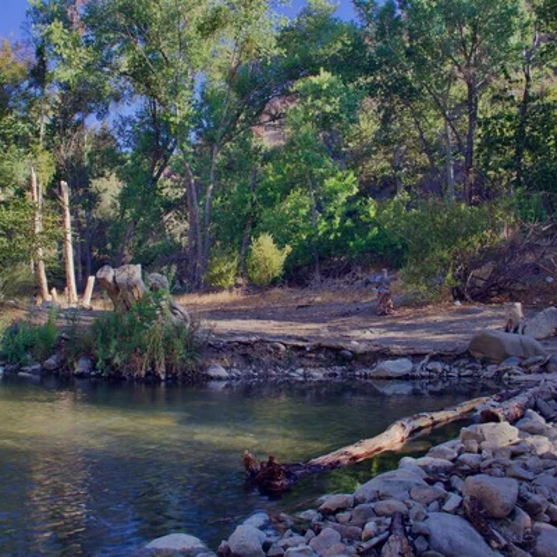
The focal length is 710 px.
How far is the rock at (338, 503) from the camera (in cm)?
554.7
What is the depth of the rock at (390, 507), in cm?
515.6
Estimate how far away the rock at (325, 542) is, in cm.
477.3
